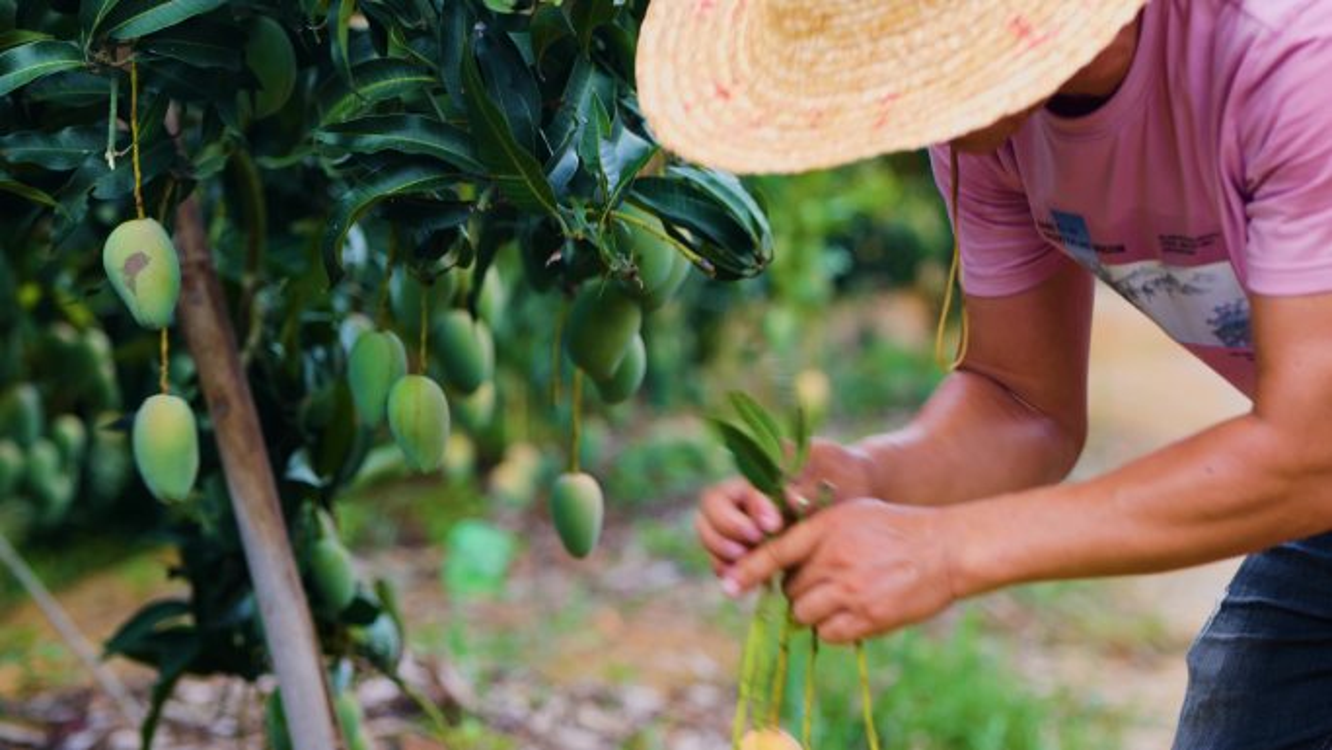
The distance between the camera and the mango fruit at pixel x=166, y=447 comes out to 2.49 meters.
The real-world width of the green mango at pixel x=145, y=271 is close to 0.06 meters.
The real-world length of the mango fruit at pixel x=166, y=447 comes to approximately 0.10 meters.
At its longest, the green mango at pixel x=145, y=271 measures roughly 0.09 meters.
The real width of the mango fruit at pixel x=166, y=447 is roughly 0.06 meters.
